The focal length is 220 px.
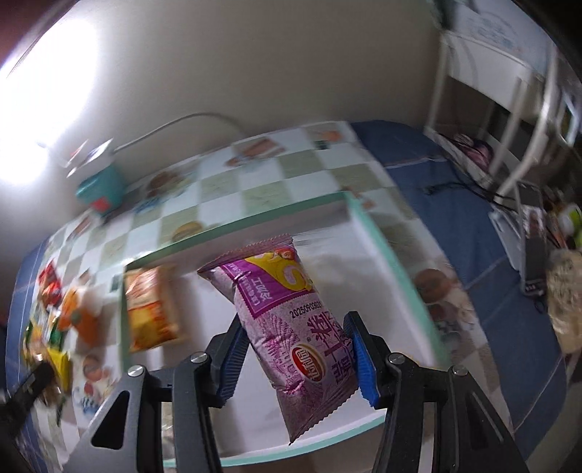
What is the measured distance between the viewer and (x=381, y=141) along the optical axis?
1.216 feet

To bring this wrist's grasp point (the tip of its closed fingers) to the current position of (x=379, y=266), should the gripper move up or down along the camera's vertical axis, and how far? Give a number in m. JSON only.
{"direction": "up", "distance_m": 0.025}

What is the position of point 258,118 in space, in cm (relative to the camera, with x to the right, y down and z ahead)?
(-7.0, -26.4, 36.7)

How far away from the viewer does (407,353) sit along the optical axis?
7.16 inches

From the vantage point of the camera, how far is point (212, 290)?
0.756 ft

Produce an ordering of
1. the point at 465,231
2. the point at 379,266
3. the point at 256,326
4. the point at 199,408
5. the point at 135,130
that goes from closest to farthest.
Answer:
the point at 199,408
the point at 256,326
the point at 379,266
the point at 465,231
the point at 135,130

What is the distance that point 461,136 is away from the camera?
1.373 feet

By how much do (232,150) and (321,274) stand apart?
0.29 m

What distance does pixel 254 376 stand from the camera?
18.3cm

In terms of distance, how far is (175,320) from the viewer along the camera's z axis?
19.4 cm

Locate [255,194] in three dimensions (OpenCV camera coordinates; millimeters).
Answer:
(-56, -88, 307)

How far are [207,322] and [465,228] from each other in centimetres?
35.9

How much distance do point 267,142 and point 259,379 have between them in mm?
365

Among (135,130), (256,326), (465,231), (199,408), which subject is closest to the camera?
(199,408)

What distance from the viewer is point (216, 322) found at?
212 millimetres

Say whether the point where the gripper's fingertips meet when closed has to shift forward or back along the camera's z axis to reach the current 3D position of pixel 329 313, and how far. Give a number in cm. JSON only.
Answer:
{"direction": "back", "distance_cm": 2.6}

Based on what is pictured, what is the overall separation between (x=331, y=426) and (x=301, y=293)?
0.14 meters

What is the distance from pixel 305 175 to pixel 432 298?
0.795 feet

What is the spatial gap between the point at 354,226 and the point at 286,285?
0.18 m

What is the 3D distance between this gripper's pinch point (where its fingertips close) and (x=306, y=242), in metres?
0.14

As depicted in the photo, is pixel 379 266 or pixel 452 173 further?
pixel 452 173

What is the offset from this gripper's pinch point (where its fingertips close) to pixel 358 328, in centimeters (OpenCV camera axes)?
(2.9, -0.3, -3.1)

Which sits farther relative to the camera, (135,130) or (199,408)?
(135,130)

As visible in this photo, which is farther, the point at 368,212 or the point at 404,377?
the point at 368,212

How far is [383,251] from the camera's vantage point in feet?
0.72

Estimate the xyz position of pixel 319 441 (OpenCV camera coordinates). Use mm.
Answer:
(22, 160, 144)

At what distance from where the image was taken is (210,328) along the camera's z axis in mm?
208
